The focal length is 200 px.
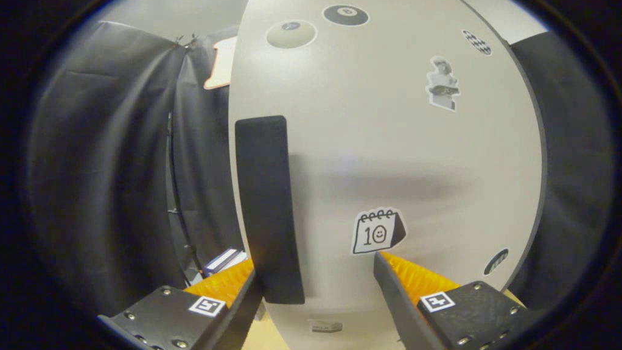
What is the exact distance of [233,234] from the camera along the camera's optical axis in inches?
29.51

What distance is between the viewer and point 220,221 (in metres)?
0.752

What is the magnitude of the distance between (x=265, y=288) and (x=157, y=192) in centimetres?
86.8

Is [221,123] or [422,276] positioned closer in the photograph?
[422,276]

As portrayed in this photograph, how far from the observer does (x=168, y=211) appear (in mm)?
736

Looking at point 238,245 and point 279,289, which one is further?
point 238,245

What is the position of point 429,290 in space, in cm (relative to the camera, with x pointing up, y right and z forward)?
(-7.6, 6.7, 8.1)

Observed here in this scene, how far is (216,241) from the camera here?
2.514 feet

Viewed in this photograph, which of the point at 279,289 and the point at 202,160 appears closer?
the point at 279,289

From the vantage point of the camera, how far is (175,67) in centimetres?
68.4

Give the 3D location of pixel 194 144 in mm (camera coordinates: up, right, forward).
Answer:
(148, -492, 730)

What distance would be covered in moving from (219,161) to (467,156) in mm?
767

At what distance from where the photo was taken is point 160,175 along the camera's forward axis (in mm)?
706

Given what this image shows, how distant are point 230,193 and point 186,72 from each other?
72.3 cm

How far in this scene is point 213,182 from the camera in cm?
73.7

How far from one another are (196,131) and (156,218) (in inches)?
18.73

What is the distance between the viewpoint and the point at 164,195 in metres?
0.725
